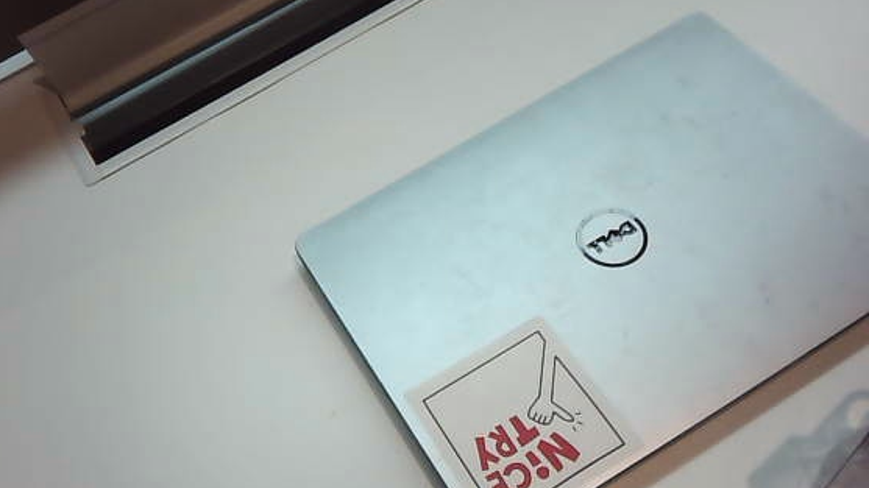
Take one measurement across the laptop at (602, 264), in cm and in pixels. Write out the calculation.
Actual size ≈ 32.3 cm
Edge pixels: (390, 399), (836, 117)
Apparent size = √((836 - 390)² + (399 - 117)²) = 528 px
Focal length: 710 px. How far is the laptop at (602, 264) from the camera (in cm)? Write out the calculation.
Distance = focal length × actual size / apparent size = 710 × 32.3 / 528 = 43.4 cm
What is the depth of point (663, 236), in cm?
41.6
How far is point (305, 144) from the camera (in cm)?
51.5
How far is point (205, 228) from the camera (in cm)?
49.4
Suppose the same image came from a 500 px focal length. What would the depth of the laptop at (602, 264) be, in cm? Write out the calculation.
Distance = focal length × actual size / apparent size = 500 × 32.3 / 528 = 30.6 cm
